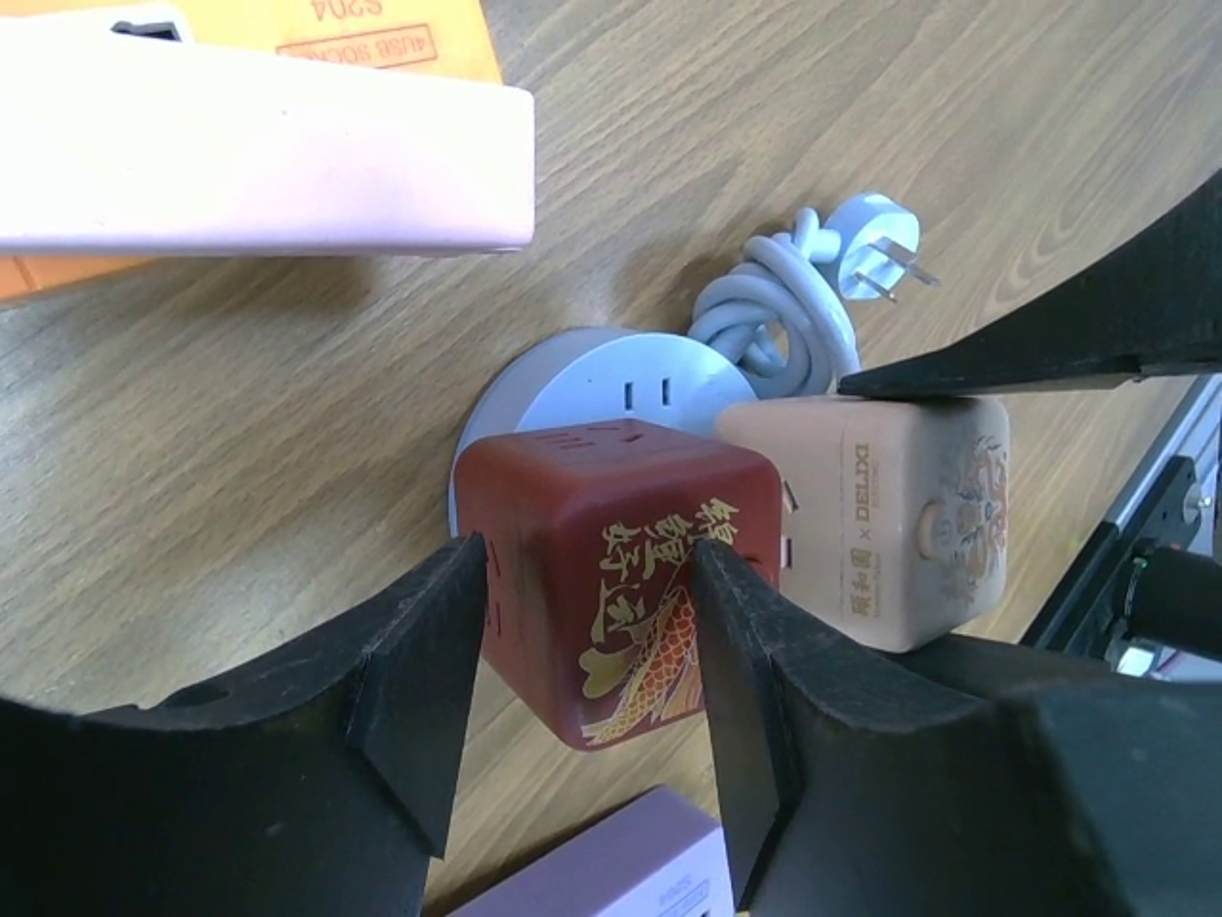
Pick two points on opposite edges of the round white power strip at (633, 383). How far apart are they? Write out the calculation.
Actual size ≈ 7.6 cm
Endpoints: (481, 399), (739, 372)
Size in the image = sqrt((739 - 481)^2 + (399 - 372)^2) = 259 px
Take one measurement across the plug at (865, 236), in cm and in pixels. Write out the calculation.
Actual size ≈ 3.7 cm
Endpoints: (852, 197), (885, 296)
Size in the image = sqrt((885 - 852)^2 + (296 - 197)^2) = 104 px
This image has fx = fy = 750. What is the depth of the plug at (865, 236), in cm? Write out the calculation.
Distance = focal length * actual size / size in the image = 750 * 3.7 / 104 = 26.7 cm
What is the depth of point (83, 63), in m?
0.095
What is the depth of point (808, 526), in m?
0.174
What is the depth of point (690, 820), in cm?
25.8
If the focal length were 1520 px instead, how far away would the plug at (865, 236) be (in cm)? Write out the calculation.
Distance = focal length * actual size / size in the image = 1520 * 3.7 / 104 = 54.1 cm
